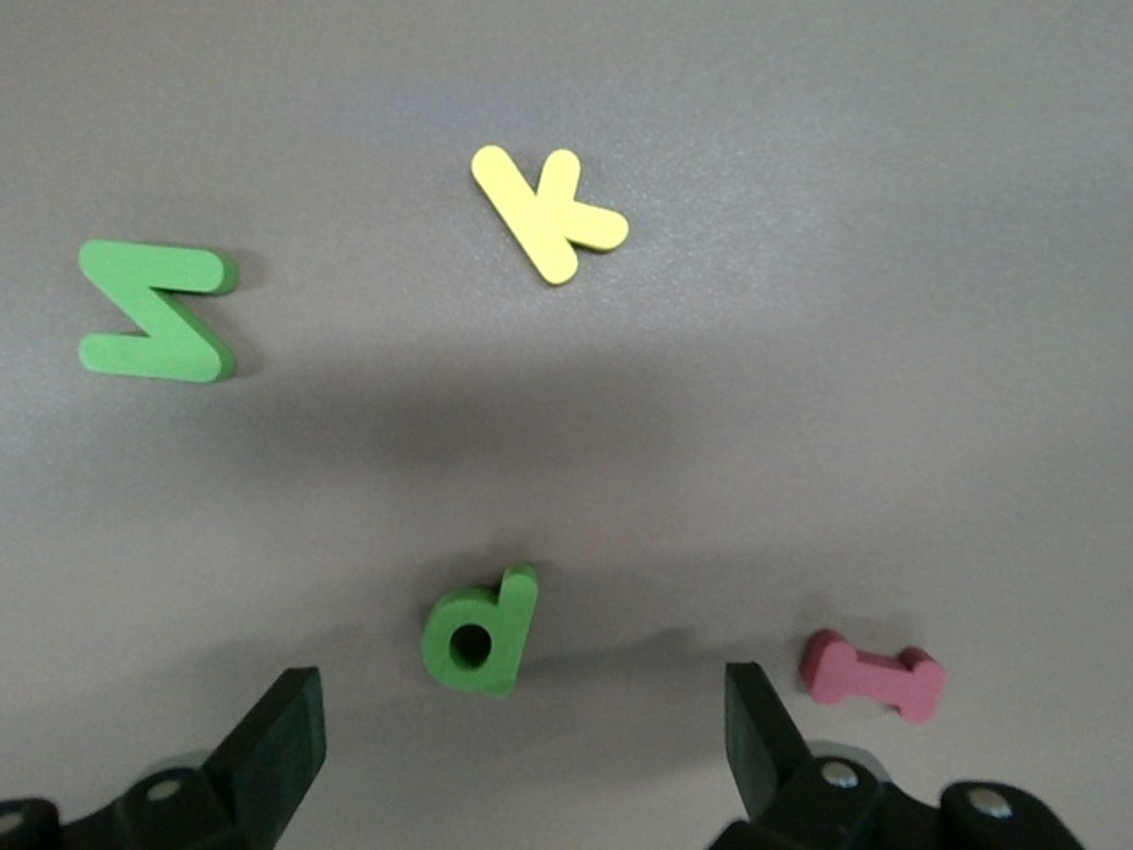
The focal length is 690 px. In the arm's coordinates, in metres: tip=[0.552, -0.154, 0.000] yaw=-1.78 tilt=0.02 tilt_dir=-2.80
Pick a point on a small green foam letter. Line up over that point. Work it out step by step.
Small green foam letter: at (473, 641)
Where the gripper would land: (524, 676)
Gap right in the image ~ -0.012 m
Gap up in the image ~ 0.006 m
Image right, in the arm's axes = (cos(yaw), sin(yaw)) = (cos(-1.78), sin(-1.78)) = (-0.208, -0.978)
Image up, in the arm's axes = (-sin(yaw), cos(yaw)) = (0.978, -0.208)
Move = gap right * image right + gap up * image up = -0.012 * (-0.208, -0.978) + 0.006 * (0.978, -0.208) = (0.008, 0.010) m
New position = tip + move = (0.552, -0.154) + (0.008, 0.010) = (0.560, -0.144) m
Distance to move = sqrt(0.008**2 + 0.010**2) = 0.013 m
Already lined up (within 0.02 m)? 0.013 < 0.02, so yes
